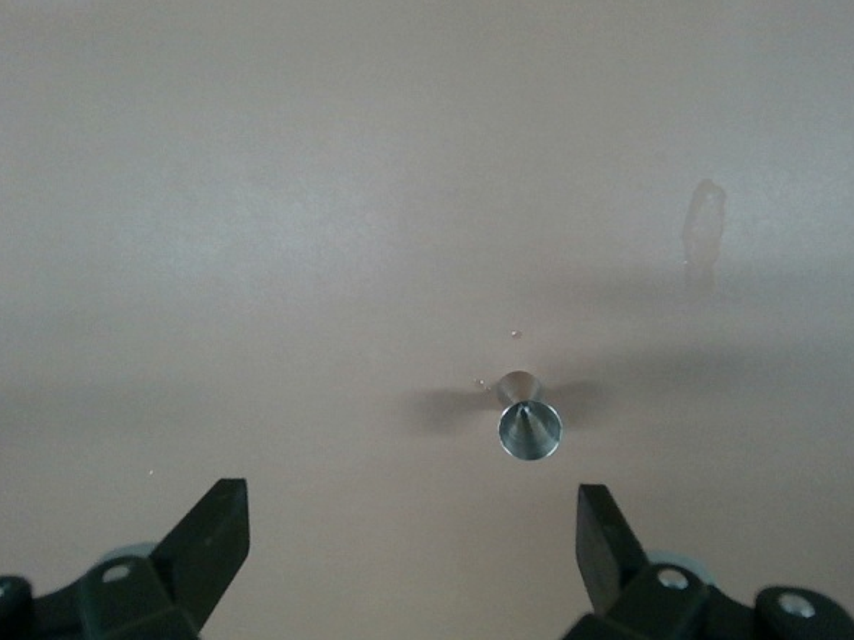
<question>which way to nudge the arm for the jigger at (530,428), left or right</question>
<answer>right</answer>
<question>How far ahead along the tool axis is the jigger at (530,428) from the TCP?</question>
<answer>262 mm</answer>
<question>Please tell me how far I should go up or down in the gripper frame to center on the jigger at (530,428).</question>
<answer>down by 60 mm</answer>
